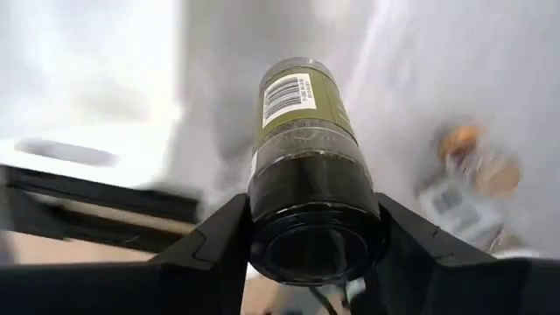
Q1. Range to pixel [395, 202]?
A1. Roughly 9.5 cm from the viewpoint.

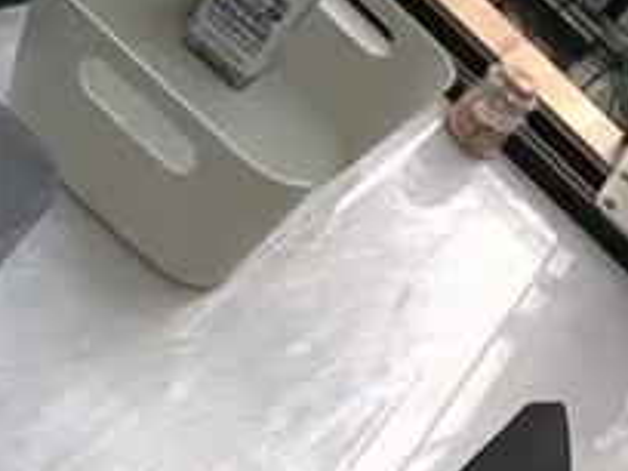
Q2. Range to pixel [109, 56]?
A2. Roughly 41.5 cm from the viewpoint.

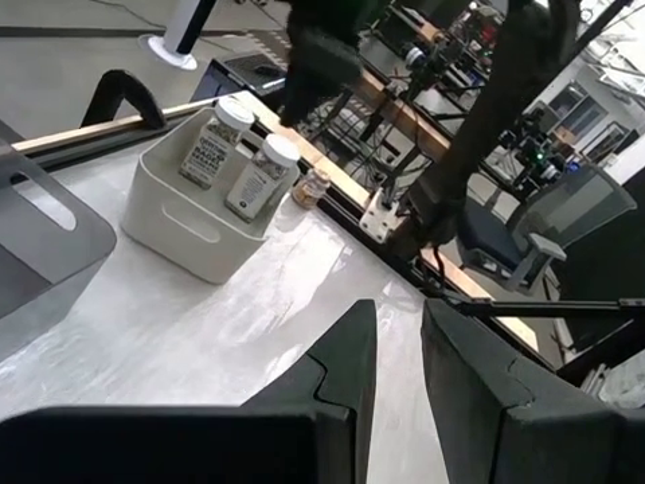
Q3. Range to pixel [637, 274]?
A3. Roughly 287.9 cm from the viewpoint.

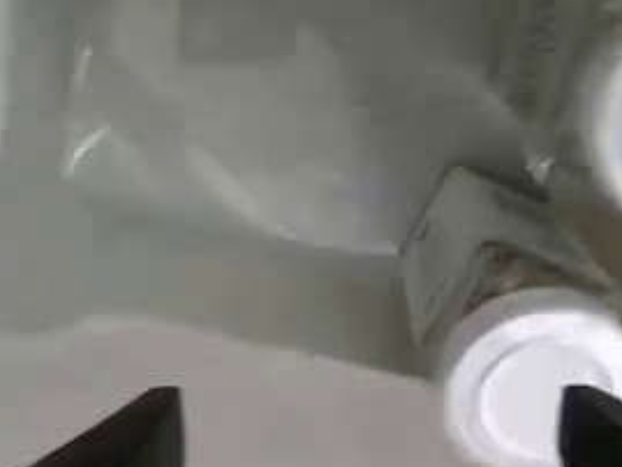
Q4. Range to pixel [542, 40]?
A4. Roughly 20.0 cm from the viewpoint.

